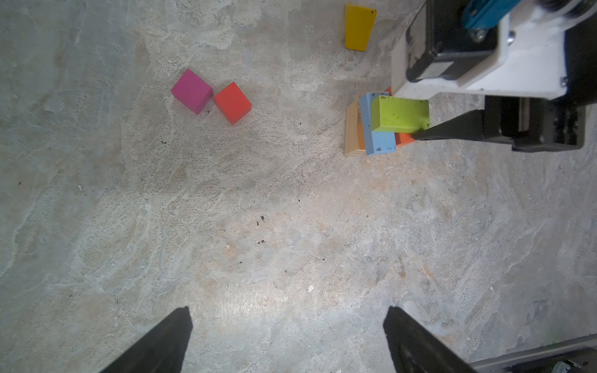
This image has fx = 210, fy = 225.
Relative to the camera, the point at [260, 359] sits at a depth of 0.25 m.
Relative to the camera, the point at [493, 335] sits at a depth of 0.33 m.
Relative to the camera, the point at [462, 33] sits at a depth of 0.11 m.
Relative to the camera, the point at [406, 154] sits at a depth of 0.30 m.
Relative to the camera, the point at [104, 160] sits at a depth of 0.22 m.
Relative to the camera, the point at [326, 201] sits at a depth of 0.27 m.
